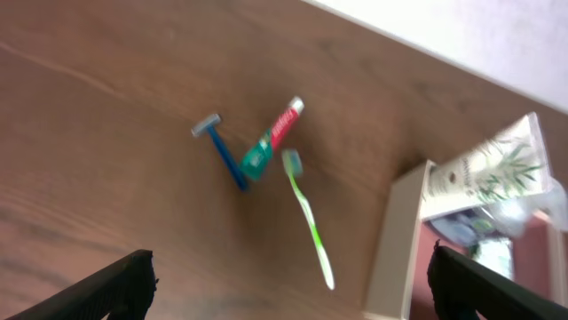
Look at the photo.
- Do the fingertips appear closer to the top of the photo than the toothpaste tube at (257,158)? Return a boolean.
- False.
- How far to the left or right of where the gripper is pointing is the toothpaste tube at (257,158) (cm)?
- 4.0 cm to the left.
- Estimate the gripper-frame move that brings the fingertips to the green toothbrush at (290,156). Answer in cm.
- 0.6 cm to the right, then 10.7 cm down, then 30.6 cm forward.
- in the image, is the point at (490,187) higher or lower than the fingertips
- Higher.
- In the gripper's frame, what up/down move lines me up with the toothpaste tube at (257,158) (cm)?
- 10.4 cm down.
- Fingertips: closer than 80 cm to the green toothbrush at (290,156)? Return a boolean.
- True
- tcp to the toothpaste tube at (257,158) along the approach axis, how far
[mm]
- 295 mm.
